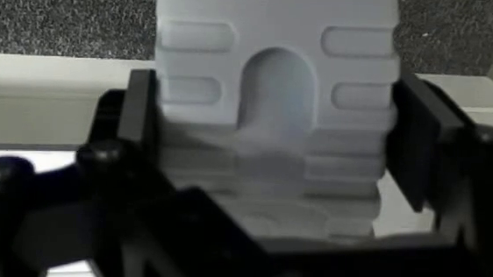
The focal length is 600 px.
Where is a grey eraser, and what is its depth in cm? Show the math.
Pixel: (278, 83)
Opposite edges: (159, 94), (391, 99)
Apparent size = sqrt((391 - 159)^2 + (99 - 94)^2) = 232 px
Real size: about 6.0 cm
Depth = focal length * real size / apparent size = 600 * 6.0 / 232 = 15.5 cm
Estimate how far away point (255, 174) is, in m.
0.160
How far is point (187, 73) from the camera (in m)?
0.155
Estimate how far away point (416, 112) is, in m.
0.153
